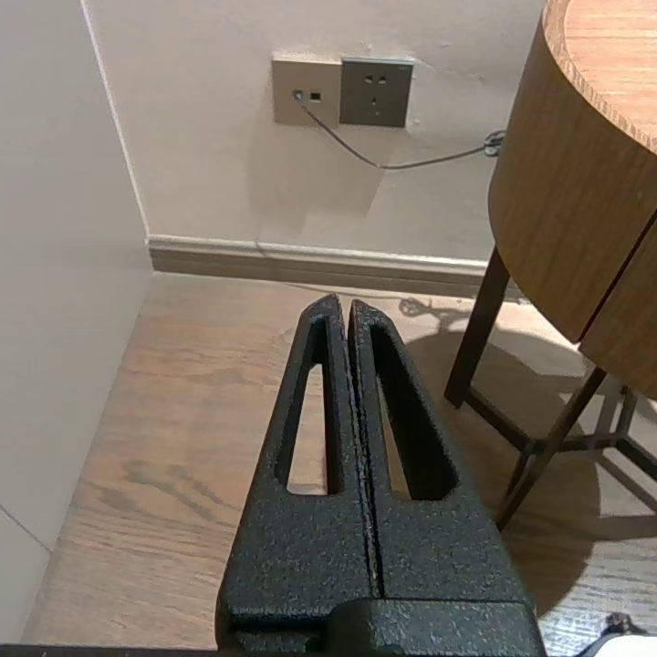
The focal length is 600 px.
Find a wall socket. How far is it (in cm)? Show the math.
Pixel: (374, 78)
Endpoints: (340, 89), (408, 94)
Apparent span = √((408 − 340)² + (94 − 89)²) = 68 px
Real span ≈ 9.1 cm
Distance from the camera = focal length × real span ÷ apparent span = 600 × 9.1 ÷ 68 = 80.3 cm
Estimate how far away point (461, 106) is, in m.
0.803
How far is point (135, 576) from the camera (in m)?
0.815
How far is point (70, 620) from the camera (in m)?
0.785
